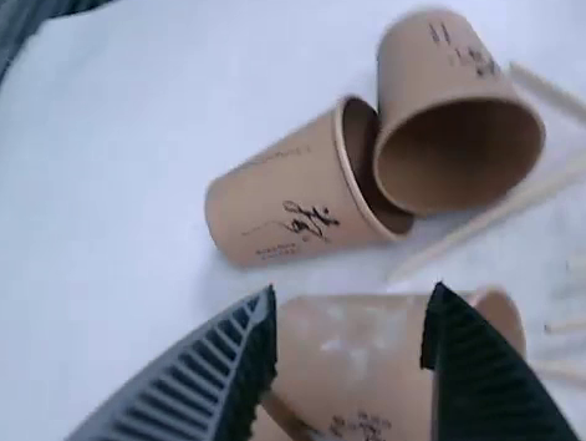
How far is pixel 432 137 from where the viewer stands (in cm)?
28.2

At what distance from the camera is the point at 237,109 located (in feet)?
1.271

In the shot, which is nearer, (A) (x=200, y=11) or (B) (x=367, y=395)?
(B) (x=367, y=395)

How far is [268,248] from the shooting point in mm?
267

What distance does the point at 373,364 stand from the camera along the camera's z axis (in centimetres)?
18.8

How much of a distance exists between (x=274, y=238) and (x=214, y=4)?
285 millimetres

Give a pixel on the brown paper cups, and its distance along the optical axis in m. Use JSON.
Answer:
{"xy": [281, 214], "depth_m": 0.249}

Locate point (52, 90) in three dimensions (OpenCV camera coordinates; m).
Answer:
(-0.223, -0.121, 0.527)

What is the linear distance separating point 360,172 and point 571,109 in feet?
0.357

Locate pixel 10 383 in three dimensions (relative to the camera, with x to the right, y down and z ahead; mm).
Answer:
(-179, 102, 366)

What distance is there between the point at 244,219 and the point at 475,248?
0.353ft

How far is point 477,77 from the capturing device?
216 mm

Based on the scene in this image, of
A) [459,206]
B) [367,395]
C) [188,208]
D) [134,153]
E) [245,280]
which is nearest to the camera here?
[367,395]

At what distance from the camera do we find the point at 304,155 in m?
0.238

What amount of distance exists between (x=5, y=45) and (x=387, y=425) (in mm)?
610

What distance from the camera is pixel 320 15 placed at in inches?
15.49

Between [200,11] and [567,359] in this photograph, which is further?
[200,11]

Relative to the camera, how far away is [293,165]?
0.241m
